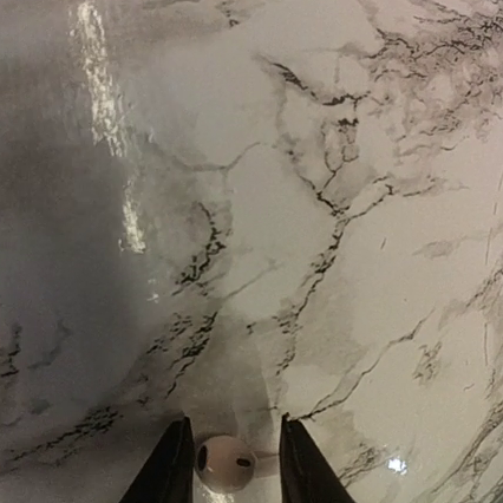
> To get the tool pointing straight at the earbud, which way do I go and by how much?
The offset is 0.1 inches to the left and 0.3 inches down.
